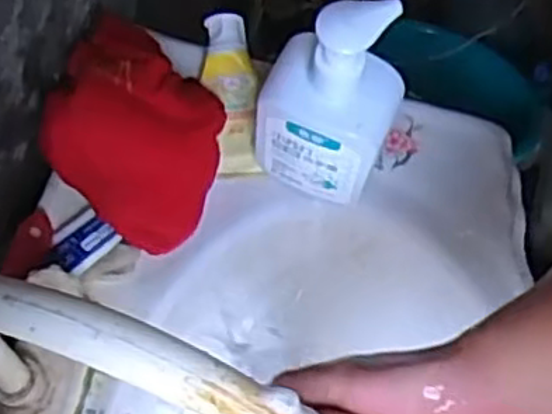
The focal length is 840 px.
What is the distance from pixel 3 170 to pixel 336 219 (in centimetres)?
23.9

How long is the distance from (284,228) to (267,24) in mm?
566

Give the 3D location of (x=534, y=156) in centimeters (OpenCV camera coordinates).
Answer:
(46.4, -9.1, 151.5)

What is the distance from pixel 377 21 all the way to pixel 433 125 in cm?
20.6

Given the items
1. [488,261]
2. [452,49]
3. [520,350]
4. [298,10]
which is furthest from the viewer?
[452,49]

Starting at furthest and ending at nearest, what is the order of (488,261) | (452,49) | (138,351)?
(452,49)
(488,261)
(138,351)

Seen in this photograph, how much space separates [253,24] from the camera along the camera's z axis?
1127 mm

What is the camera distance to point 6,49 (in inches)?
20.36

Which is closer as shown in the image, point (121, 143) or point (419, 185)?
point (121, 143)

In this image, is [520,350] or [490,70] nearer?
[520,350]

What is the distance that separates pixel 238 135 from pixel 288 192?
0.198ft

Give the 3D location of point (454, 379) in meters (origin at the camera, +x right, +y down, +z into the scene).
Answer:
(0.087, 0.085, 0.412)

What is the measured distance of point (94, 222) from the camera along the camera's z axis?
1.927ft

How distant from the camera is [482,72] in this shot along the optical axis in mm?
1442

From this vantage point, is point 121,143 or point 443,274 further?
point 443,274

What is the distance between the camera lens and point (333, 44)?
0.458 m

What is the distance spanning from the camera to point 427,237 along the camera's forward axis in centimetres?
62.0

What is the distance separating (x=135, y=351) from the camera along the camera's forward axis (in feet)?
1.002

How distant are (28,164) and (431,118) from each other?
30.2cm

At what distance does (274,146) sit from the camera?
573mm

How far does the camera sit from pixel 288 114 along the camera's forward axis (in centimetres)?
51.8

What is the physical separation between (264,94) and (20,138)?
0.571ft

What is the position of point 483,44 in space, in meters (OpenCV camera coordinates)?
(0.349, -0.274, 1.418)
